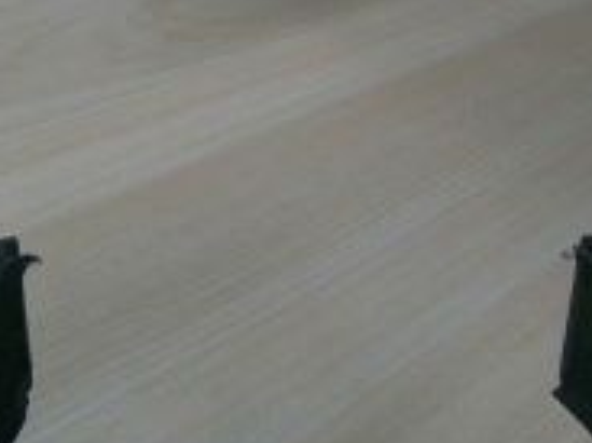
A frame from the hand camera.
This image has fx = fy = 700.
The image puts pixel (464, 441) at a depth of 15.1 centimeters.
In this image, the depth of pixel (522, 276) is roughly 18.7 centimeters.
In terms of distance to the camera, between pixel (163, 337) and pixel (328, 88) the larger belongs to pixel (328, 88).
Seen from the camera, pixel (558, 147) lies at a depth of 22.9 centimeters.
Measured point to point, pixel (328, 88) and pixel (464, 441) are 12.2 centimeters apart.
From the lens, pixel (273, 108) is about 21.9 centimeters away.
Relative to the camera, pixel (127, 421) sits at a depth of 14.0 centimeters.
